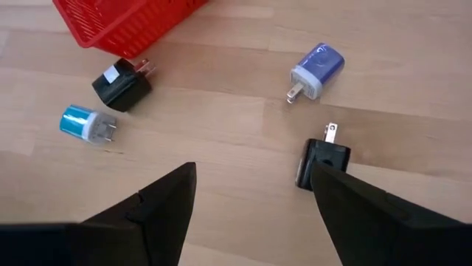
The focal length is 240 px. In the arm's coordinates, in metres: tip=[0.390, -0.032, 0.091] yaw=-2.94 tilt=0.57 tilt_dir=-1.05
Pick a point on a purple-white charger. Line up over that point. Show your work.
Purple-white charger: pixel (317, 70)
Spot straight below the gripper: (270, 172)
Offset right in the image ≈ 0.041 m
Offset up in the image ≈ 0.079 m
Image right, in the arm's axes = (cos(yaw), sin(yaw)) = (cos(-2.94), sin(-2.94)) = (-0.980, -0.200)
Image up, in the arm's axes = (-sin(yaw), cos(yaw)) = (0.200, -0.980)
Move = offset right × image right + offset up × image up = 0.041 × (-0.980, -0.200) + 0.079 × (0.200, -0.980) = (-0.024, -0.086) m
New position = tip + move = (0.390, -0.032) + (-0.024, -0.086) = (0.366, -0.118) m
Length of the move = √((-0.024)² + (-0.086)²) = 0.089 m
Already lined up (within 0.02 m)? 0.089 ≥ 0.02, so no
